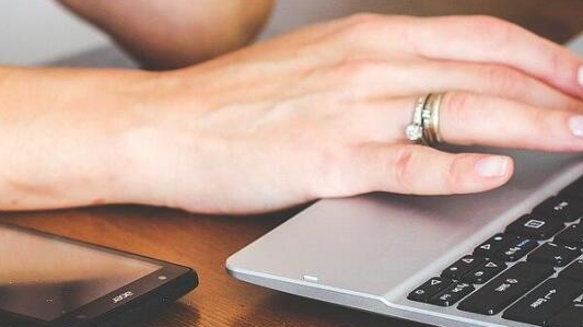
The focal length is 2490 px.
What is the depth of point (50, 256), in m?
0.807
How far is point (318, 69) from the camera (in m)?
0.877
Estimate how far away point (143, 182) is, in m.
0.857
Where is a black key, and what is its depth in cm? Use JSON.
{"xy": [505, 290], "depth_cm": 76.9}
